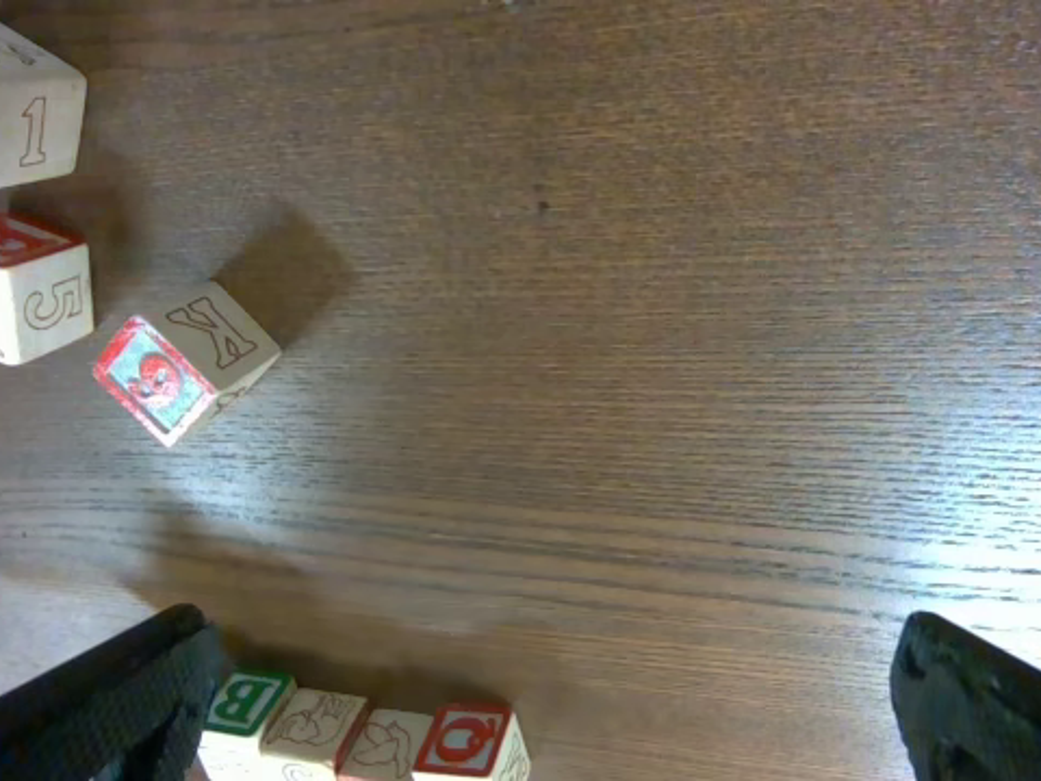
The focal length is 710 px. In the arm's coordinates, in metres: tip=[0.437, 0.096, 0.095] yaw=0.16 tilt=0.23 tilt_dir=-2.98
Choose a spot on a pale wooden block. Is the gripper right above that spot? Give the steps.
Pale wooden block: pixel (1, 267)
Spot straight below the gripper: (641, 363)
Error right in the picture ≈ -0.167 m
Error up in the picture ≈ 0.023 m
Picture right, in the arm's axes = (cos(yaw), sin(yaw)) = (cos(0.16), sin(0.16)) = (0.987, 0.159)
Picture up, in the arm's axes = (-sin(yaw), cos(yaw)) = (-0.159, 0.987)
Move = error right × picture right + error up × picture up = -0.167 × (0.987, 0.159) + 0.023 × (-0.159, 0.987) = (-0.168, -0.004) m
Target = tip + move = (0.437, 0.096) + (-0.168, -0.004) = (0.269, 0.092) m
Distance to move = √((-0.168)² + (-0.004)²) = 0.168 m
Lined up (within 0.02 m)? 0.168 ≥ 0.02, so no
